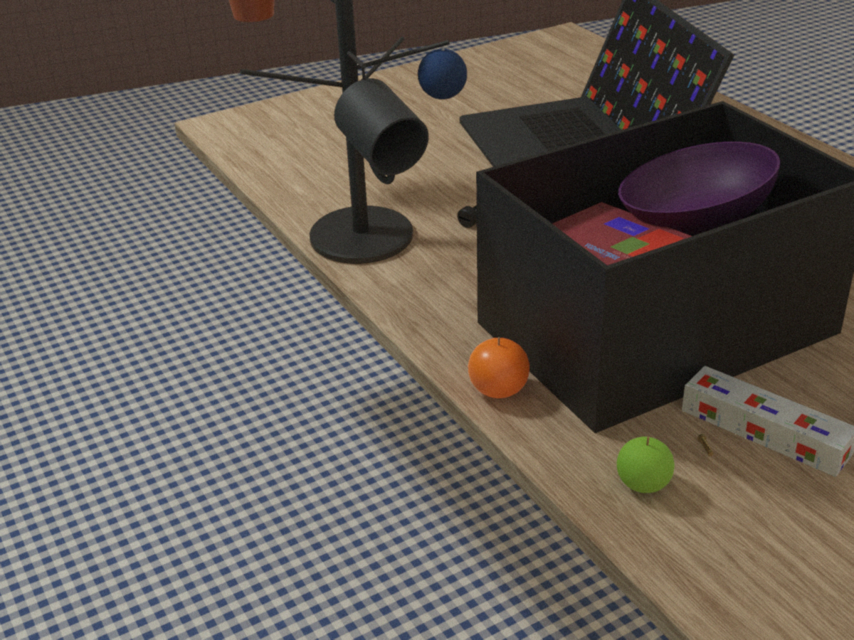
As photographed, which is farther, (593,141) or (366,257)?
(366,257)

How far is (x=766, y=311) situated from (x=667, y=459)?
26.6 centimetres

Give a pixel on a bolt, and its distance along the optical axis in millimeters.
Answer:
(467, 216), 1670 millimeters

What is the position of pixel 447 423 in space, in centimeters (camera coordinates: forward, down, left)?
(255.2, 23.3, -4.7)

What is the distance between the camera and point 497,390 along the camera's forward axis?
131.8 cm

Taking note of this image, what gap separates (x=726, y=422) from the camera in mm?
1284

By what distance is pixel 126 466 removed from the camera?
97.08 inches

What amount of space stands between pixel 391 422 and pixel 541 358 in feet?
4.076

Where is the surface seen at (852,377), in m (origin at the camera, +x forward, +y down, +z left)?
(1.361, 0.070, -0.511)

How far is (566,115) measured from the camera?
1.970 meters

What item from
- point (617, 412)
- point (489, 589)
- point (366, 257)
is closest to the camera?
point (617, 412)

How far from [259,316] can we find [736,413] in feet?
6.030

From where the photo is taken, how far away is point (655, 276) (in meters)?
1.209

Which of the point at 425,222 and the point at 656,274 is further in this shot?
the point at 425,222

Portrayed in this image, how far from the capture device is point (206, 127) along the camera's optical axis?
200.7 cm

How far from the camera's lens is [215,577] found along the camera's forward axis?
2.192 metres

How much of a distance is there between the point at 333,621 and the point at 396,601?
0.406ft

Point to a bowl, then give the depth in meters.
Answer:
(701, 185), 1.448 meters

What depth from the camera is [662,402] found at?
132.5 centimetres
